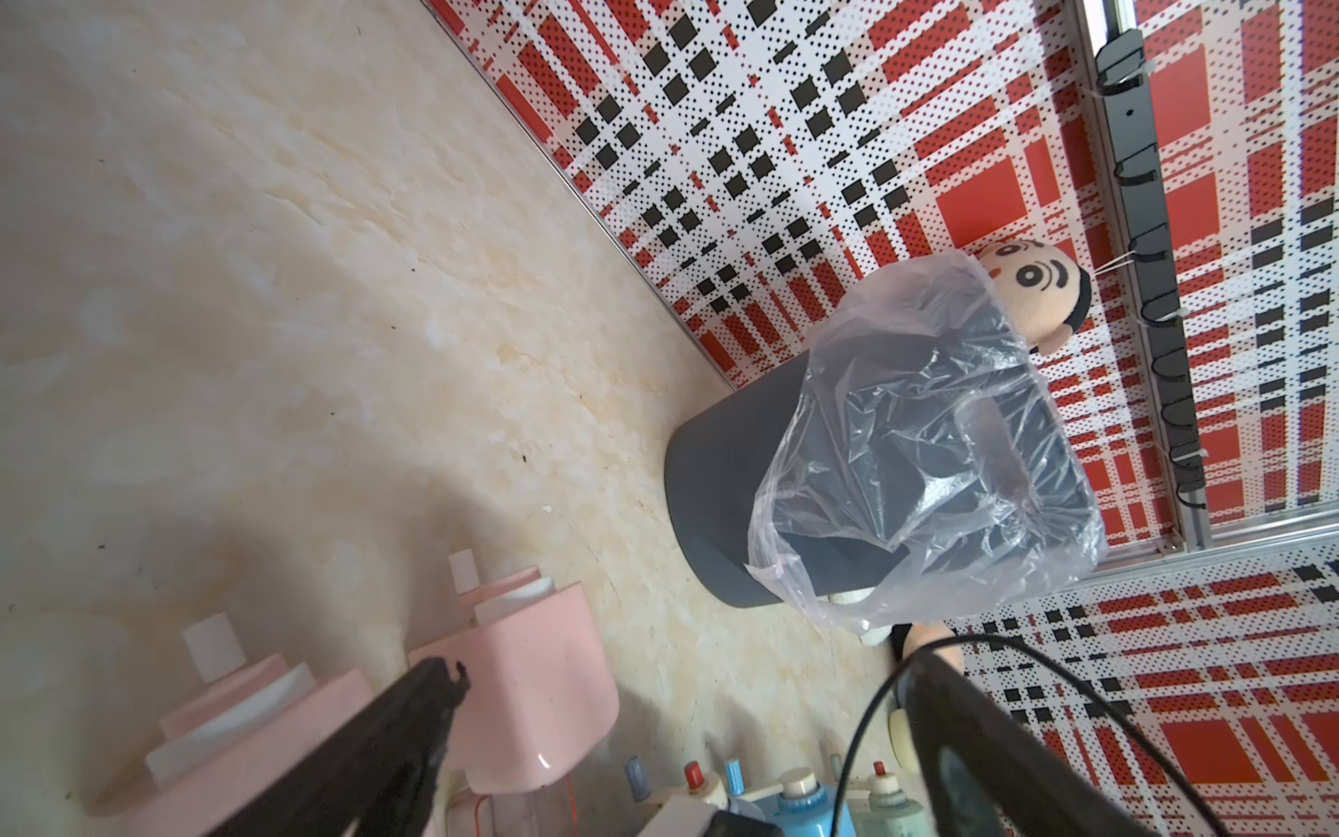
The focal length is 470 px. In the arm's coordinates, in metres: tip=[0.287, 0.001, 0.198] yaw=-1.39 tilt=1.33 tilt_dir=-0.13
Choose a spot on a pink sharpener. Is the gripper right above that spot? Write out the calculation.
Pink sharpener: pixel (535, 680)
Where the gripper would land: (304, 761)
Gap right in the image ≈ 0.045 m
Gap up in the image ≈ 0.023 m
Image right, in the arm's axes = (cos(yaw), sin(yaw)) = (cos(-1.39), sin(-1.39)) = (0.180, -0.984)
Image up, in the arm's axes = (-sin(yaw), cos(yaw)) = (0.984, 0.180)
Move = gap right · image right + gap up · image up = 0.045 · (0.180, -0.984) + 0.023 · (0.984, 0.180) = (0.031, -0.040) m
Target = tip + move = (0.287, 0.001) + (0.031, -0.040) = (0.318, -0.039) m
Length of the move = √(0.031² + (-0.040)²) = 0.051 m
Lined up (within 0.02 m)? 0.051 ≥ 0.02, so no
